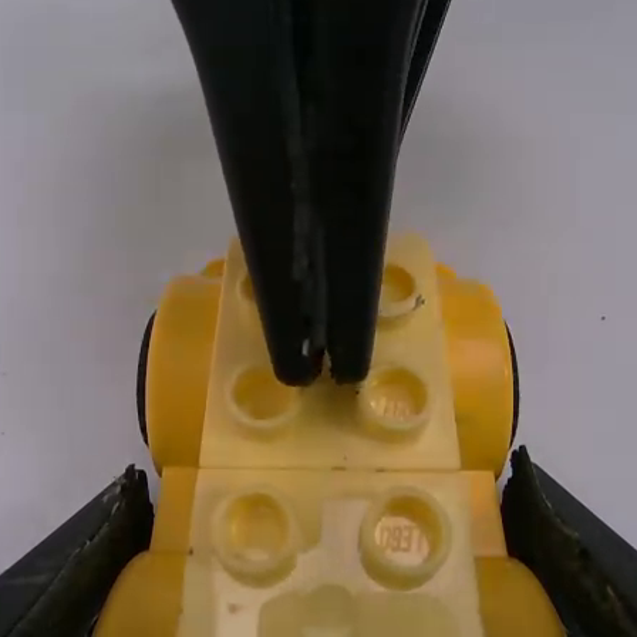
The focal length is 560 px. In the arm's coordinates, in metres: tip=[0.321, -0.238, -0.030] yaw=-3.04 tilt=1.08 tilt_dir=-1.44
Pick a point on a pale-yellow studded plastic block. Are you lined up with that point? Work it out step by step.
Pale-yellow studded plastic block: at (299, 552)
Where the gripper would land if lowered vertically: (312, 502)
Gap right in the picture ≈ 0.001 m
Gap up in the picture ≈ -0.014 m
Picture right, in the arm's axes = (cos(yaw), sin(yaw)) = (cos(-3.04), sin(-3.04)) = (-0.995, -0.101)
Picture up, in the arm's axes = (-sin(yaw), cos(yaw)) = (0.101, -0.995)
Move = gap right * picture right + gap up * picture up = 0.001 * (-0.995, -0.101) + (-0.014) * (0.101, -0.995) = (-0.002, 0.014) m
Target = tip + move = (0.321, -0.238) + (-0.002, 0.014) = (0.319, -0.224) m
Distance to move = sqrt((-0.002)^2 + 0.014^2) = 0.014 m
Lined up (within 0.02 m)? 0.014 < 0.02, so yes
